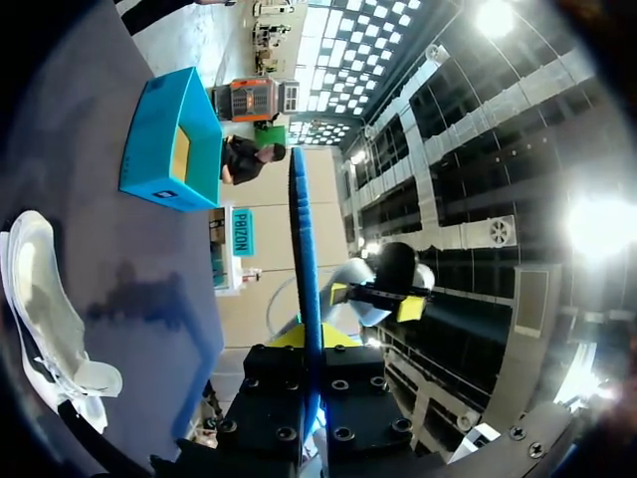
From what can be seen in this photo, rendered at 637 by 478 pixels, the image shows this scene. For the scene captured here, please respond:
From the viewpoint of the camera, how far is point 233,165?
5.963 feet

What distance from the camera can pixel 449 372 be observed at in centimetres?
402.4

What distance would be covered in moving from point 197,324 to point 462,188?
5.876 meters

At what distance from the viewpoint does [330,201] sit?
2.580 meters

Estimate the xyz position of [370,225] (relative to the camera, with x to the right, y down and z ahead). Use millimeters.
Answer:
(2106, -725, 7995)

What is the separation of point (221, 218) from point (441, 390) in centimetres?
660.5

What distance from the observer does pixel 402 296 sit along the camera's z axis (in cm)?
28.9

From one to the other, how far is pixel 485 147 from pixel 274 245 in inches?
206.92

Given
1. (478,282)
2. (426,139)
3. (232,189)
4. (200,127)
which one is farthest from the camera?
(426,139)

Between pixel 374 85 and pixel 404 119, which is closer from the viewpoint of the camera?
pixel 404 119

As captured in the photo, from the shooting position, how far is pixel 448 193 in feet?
15.764

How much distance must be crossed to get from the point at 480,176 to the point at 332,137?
20.712ft

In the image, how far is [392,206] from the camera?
6.870 m

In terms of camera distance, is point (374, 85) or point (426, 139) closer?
point (426, 139)

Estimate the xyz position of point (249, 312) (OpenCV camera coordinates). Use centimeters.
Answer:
(-69.3, 70.1, 201.6)

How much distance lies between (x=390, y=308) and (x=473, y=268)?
17.678 ft

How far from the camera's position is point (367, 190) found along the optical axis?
26.005ft

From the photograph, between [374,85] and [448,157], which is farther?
[374,85]

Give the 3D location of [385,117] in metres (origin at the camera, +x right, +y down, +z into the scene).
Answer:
(2.569, -4.730, 6.501)

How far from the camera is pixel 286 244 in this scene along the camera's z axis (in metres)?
2.355

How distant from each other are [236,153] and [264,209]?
0.773 m

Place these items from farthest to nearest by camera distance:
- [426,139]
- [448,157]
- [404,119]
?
1. [404,119]
2. [426,139]
3. [448,157]

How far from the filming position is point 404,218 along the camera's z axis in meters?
6.366
